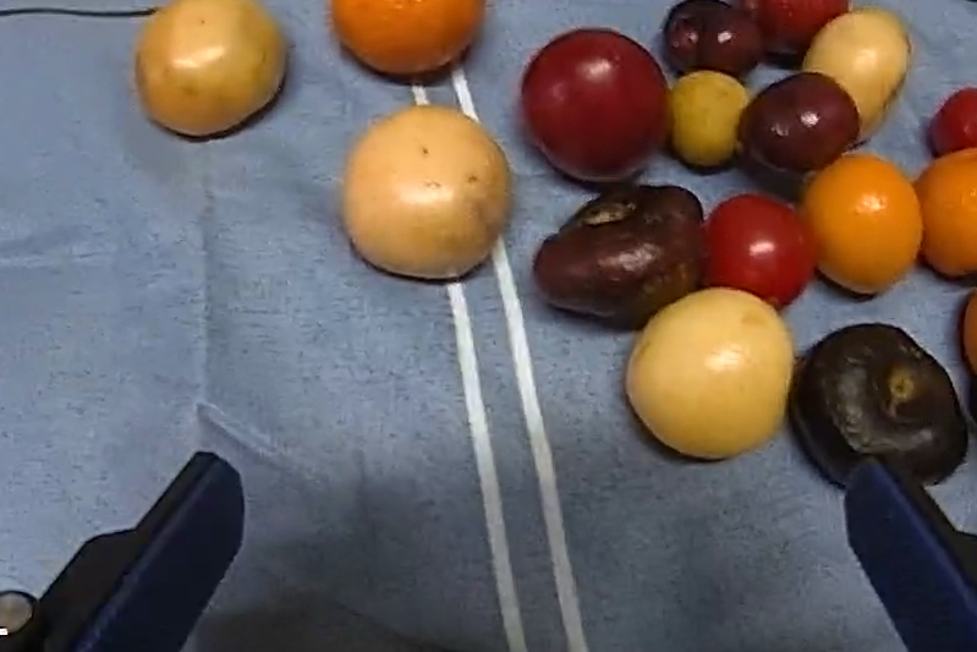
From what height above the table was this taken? ~17.3cm
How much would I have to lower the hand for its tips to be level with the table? ~4.1cm
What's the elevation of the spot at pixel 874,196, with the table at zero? ~2.6cm
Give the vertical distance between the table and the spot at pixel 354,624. ~0.0cm
